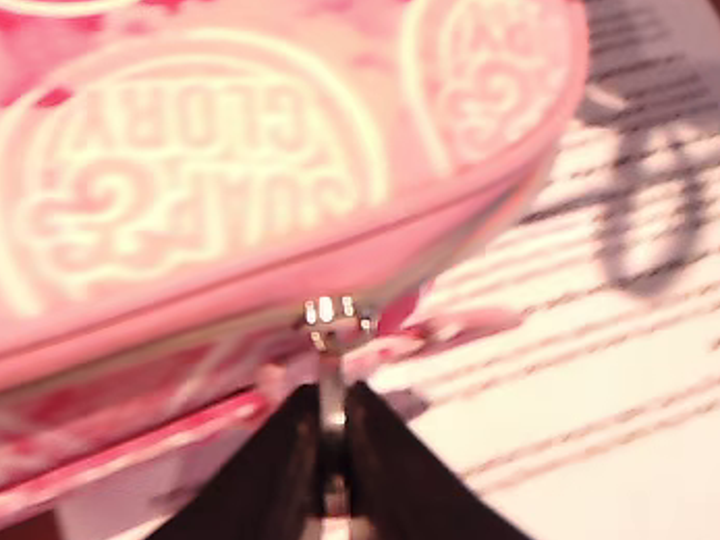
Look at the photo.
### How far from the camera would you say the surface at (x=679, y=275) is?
Close to 24.4 centimeters.

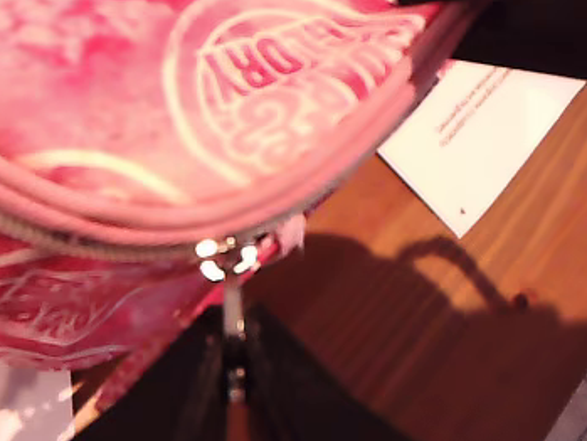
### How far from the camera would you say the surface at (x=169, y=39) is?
Close to 13.8 centimeters.

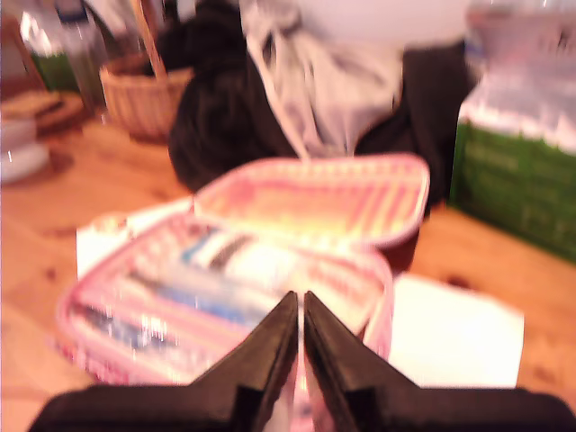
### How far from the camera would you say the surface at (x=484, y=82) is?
Close to 46.5 centimeters.

